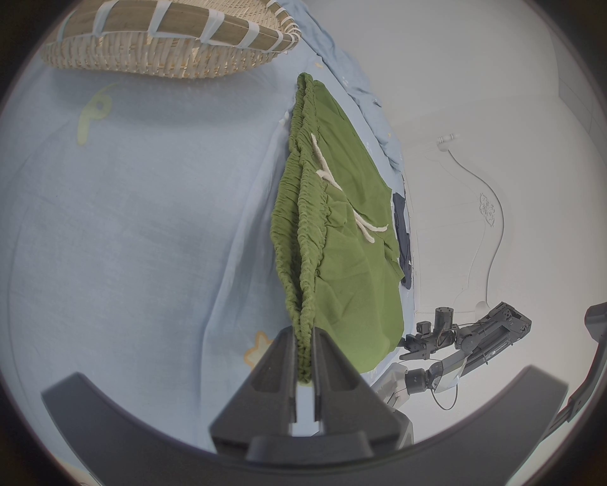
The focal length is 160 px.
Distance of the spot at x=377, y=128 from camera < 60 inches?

yes

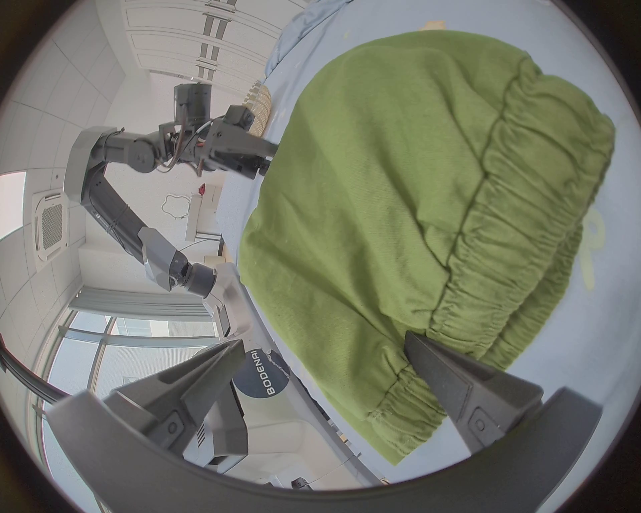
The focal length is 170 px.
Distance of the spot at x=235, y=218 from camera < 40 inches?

yes

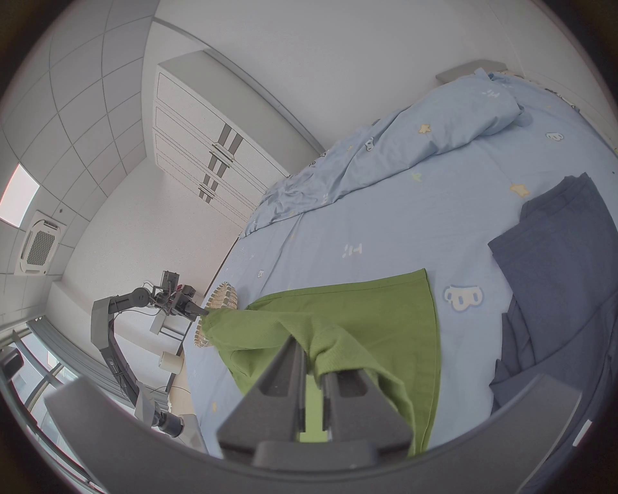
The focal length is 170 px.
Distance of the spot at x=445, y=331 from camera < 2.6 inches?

no

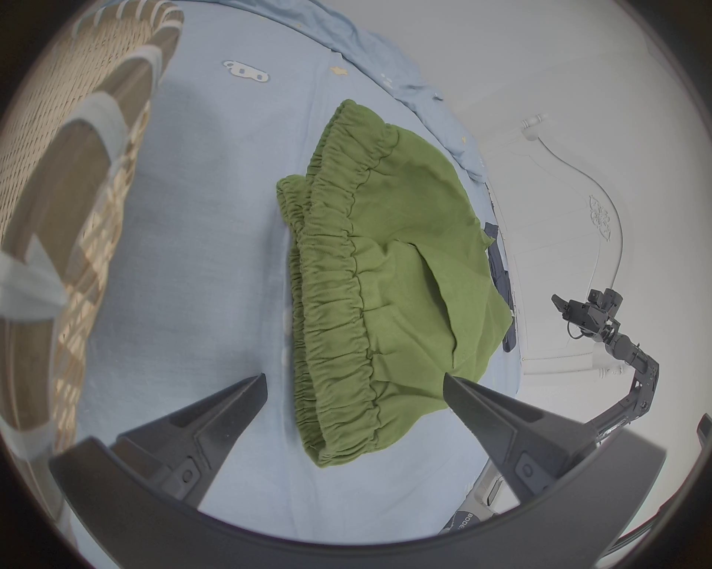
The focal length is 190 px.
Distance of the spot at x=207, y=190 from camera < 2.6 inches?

no

